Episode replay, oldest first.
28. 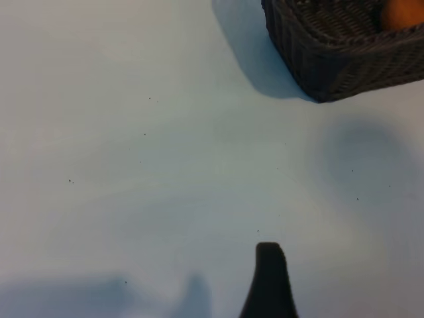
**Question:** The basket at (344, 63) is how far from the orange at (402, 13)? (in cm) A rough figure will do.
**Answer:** My estimate is 11 centimeters.

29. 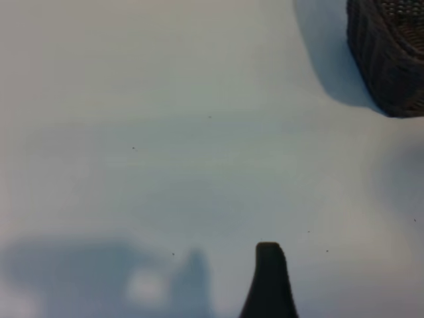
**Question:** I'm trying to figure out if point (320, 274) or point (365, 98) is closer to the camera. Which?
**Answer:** Should be point (320, 274).

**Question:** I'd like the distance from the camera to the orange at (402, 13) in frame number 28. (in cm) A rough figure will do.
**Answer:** Its depth is about 30 centimeters.

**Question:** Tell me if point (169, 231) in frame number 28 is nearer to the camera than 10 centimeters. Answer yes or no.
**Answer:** no

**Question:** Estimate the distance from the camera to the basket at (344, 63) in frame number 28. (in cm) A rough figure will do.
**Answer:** 24 centimeters or so.

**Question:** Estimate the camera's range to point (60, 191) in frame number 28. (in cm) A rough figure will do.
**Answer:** I'd say 24 centimeters.

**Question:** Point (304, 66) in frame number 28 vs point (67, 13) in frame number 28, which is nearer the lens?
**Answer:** Point (304, 66) in frame number 28 is nearer the lens.

